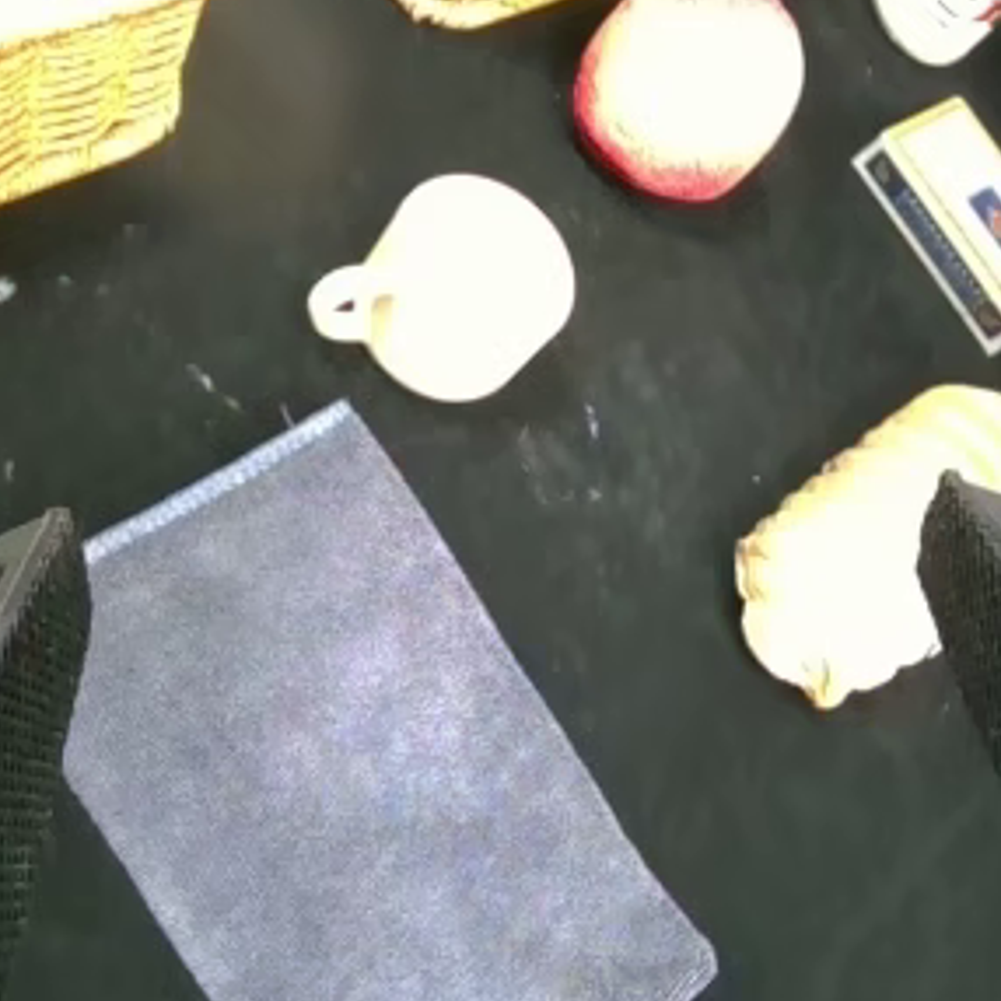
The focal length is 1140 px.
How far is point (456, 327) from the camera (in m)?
0.305
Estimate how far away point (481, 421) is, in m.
0.335
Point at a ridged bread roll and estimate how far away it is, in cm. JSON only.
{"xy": [827, 558], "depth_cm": 33.8}
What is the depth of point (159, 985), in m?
0.251
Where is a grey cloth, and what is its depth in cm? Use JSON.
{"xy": [439, 943], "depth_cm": 26.6}
